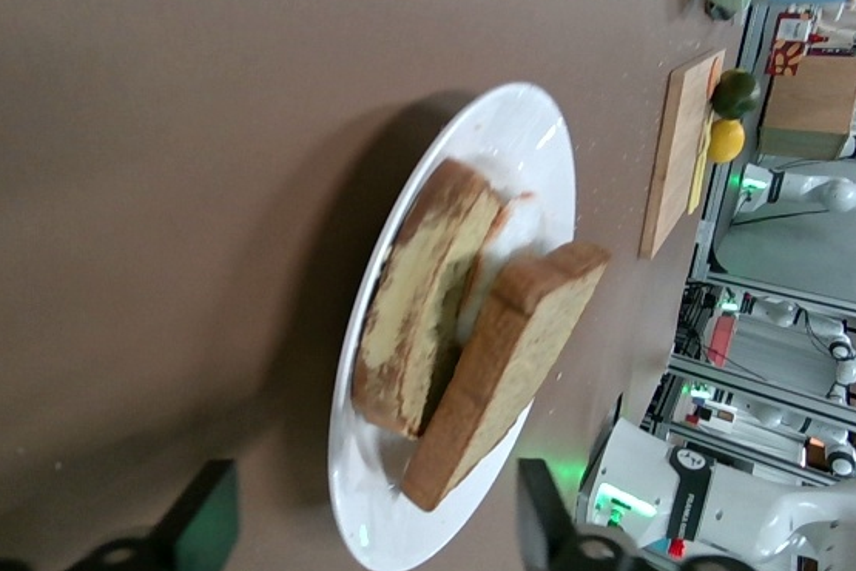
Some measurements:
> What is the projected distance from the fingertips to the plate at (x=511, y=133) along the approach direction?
Around 4.5 in
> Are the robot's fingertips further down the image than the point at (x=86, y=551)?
No
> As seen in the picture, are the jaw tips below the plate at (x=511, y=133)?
Yes
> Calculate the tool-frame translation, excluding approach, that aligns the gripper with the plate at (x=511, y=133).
2.1 in to the right and 4.2 in up
